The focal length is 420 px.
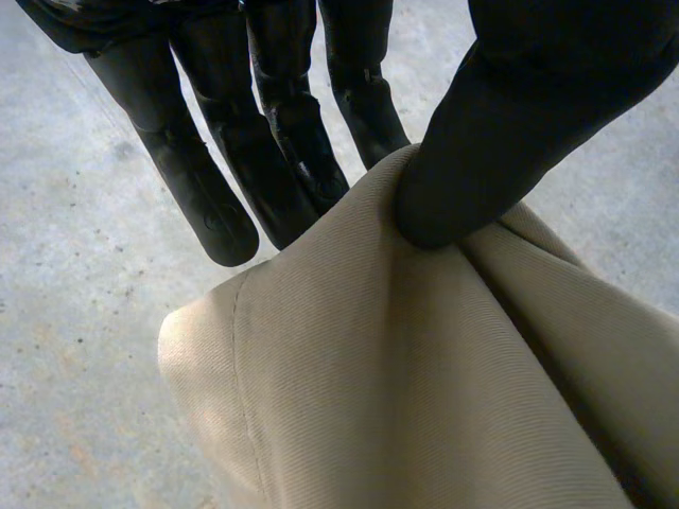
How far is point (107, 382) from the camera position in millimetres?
643

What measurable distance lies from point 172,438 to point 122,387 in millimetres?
112

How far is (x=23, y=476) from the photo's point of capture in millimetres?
582

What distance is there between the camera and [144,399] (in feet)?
2.112

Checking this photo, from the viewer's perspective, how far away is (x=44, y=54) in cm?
85.7

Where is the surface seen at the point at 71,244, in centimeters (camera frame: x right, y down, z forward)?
(-46.6, -2.4, 71.6)

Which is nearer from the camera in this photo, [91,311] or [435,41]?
[91,311]

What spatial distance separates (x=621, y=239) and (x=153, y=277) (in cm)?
97.6

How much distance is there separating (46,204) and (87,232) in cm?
9.7

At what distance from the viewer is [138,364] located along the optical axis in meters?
0.661

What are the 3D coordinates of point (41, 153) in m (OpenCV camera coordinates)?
(-0.561, -0.197, 0.775)

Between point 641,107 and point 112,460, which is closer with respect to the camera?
point 112,460

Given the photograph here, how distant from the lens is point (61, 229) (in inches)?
28.49

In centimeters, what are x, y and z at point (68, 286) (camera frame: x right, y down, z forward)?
(-45.3, 4.8, 68.8)

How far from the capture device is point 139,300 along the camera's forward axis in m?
0.696

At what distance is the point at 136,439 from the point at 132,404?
0.052 metres

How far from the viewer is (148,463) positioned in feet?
2.011

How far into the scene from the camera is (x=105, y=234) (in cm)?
73.1

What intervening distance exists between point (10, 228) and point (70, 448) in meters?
0.390

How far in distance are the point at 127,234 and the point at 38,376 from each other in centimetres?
26.1
